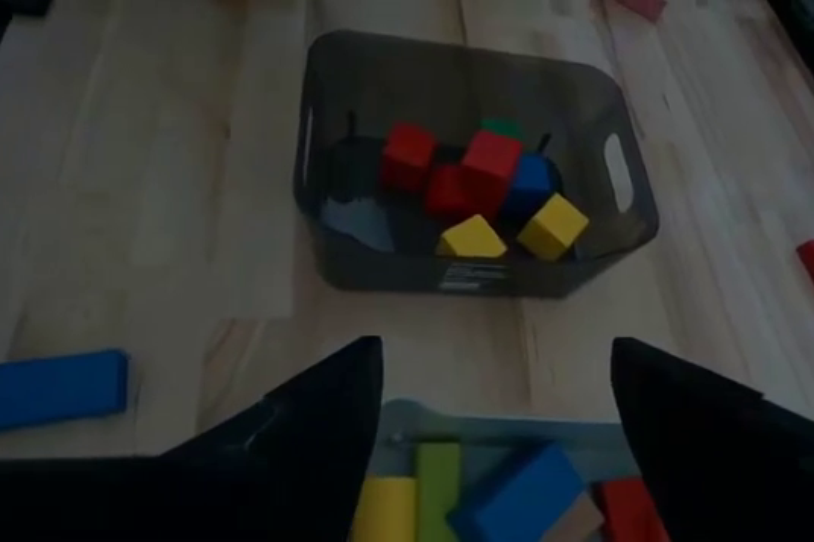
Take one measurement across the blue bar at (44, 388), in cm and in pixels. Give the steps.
True span ≈ 3.1 cm
Endpoints: (41, 359), (49, 424)
Apparent span = √((49 − 41)² + (424 − 359)²) = 65 px
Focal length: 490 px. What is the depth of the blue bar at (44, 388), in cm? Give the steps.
Depth = focal length × true span ÷ apparent span = 490 × 3.1 ÷ 65 = 23.4 cm
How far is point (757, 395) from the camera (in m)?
0.08
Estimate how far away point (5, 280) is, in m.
0.26
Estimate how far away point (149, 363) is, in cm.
25.9
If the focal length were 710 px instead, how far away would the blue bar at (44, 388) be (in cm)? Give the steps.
Depth = focal length × true span ÷ apparent span = 710 × 3.1 ÷ 65 = 33.9 cm
